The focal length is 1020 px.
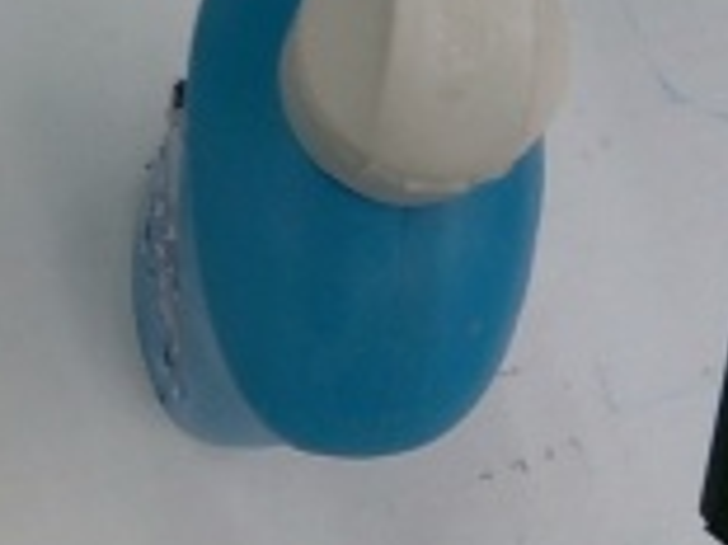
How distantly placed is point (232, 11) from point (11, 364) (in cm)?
17.6

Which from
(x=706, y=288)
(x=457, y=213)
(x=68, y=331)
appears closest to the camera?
(x=457, y=213)

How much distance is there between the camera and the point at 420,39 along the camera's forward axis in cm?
11.4

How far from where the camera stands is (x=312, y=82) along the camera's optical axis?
0.391 feet

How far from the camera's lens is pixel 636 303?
0.34m

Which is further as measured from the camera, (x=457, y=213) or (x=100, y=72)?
(x=100, y=72)

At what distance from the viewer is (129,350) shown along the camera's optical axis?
0.29 meters

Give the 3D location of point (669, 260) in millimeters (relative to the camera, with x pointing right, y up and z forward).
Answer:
(92, 4, 343)

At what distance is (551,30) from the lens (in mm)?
123

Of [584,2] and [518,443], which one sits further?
[584,2]

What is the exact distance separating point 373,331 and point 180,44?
0.20m

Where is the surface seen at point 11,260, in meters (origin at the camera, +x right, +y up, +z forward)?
(-0.104, 0.004, 0.289)

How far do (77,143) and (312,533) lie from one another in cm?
13.5

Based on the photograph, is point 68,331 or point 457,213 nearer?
point 457,213

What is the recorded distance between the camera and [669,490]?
331 millimetres

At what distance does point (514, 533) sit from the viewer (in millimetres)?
316

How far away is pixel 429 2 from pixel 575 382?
0.23 meters

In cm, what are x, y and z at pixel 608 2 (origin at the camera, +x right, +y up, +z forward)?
(7.6, 8.7, 35.2)

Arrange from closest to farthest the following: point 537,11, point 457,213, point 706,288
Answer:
point 537,11 → point 457,213 → point 706,288

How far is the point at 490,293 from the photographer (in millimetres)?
149

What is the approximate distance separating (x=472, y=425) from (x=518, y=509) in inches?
1.11

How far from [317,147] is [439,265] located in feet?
0.08

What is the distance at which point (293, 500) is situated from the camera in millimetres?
300
